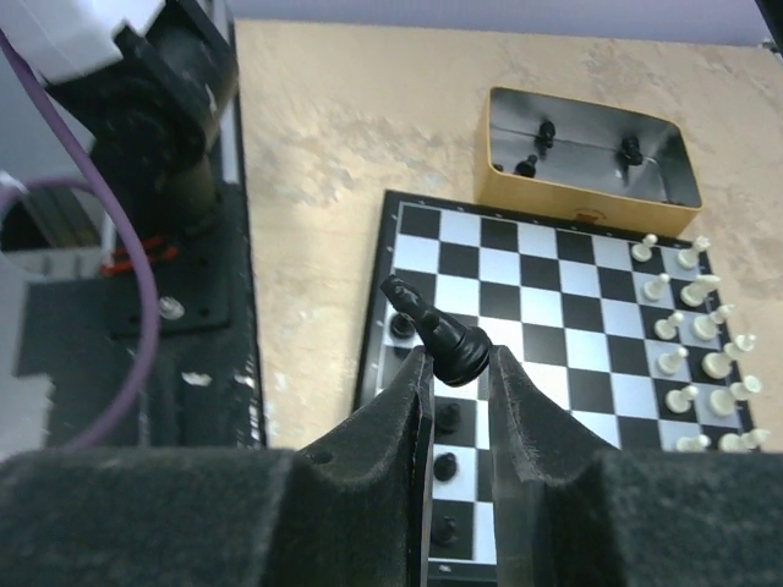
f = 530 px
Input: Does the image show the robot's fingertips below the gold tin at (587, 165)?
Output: Yes.
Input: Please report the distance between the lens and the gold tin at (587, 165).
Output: 51.3 cm.
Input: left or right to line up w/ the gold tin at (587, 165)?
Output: Right.
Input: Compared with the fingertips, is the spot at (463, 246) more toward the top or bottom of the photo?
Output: Top.
